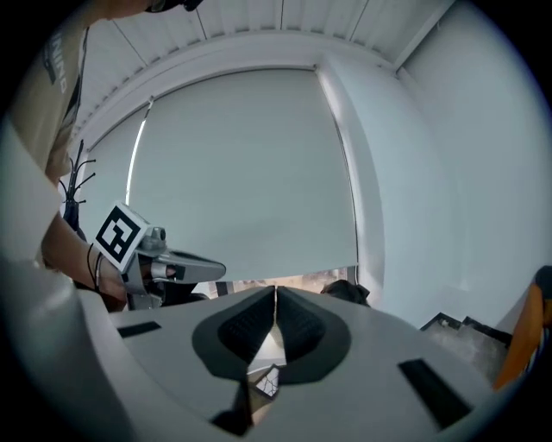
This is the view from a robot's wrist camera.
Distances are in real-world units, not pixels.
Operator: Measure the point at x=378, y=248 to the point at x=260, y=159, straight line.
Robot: 85.0 cm
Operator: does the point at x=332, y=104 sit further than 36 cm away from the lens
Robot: yes
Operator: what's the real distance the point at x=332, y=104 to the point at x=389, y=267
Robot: 121.1 cm
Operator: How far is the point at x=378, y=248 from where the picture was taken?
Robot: 59.4 cm
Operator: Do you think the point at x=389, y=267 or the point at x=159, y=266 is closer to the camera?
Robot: the point at x=159, y=266
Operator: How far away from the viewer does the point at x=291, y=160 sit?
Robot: 75.7 cm
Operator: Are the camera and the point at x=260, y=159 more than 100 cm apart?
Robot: no
